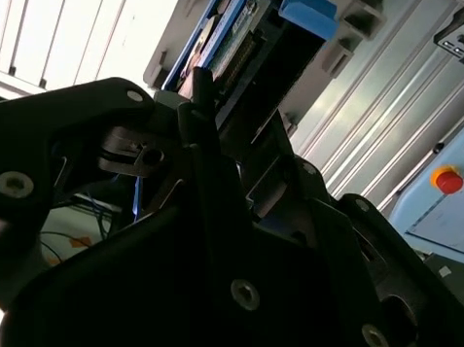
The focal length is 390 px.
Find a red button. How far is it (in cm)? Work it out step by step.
Pixel: (450, 183)
Endpoints: (440, 173), (458, 190)
Apparent size = √((458 - 440)² + (190 - 173)²) = 25 px
Actual size ≈ 2.9 cm
Depth = focal length × actual size / apparent size = 390 × 2.9 / 25 = 45.2 cm
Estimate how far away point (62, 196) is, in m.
0.097
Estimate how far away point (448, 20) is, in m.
0.442
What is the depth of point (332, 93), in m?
0.491
